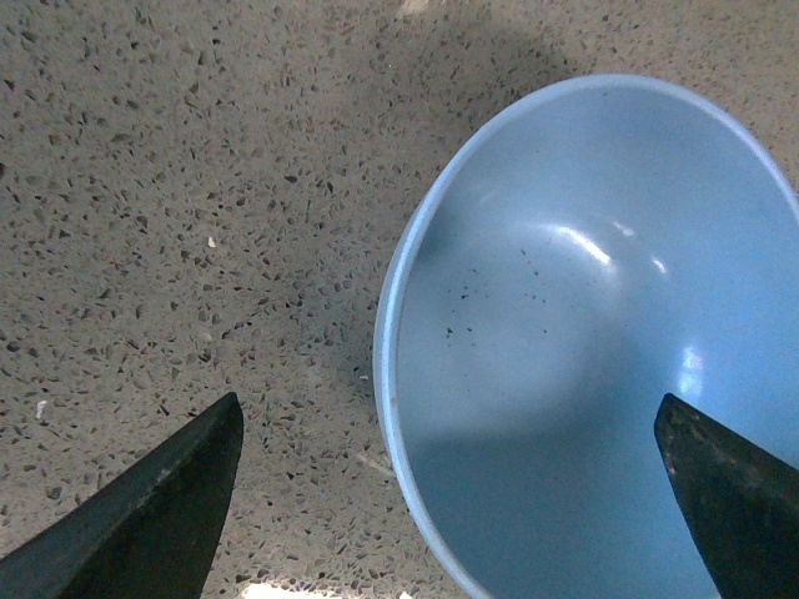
Q: Is the arm lined up on the blue bowl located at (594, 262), give or take 3 cm? Answer yes or no.
A: no
Q: Give the along-axis distance from the fingertip plane to the blue bowl. In centimetres, please. Just the number.
A: 8.5
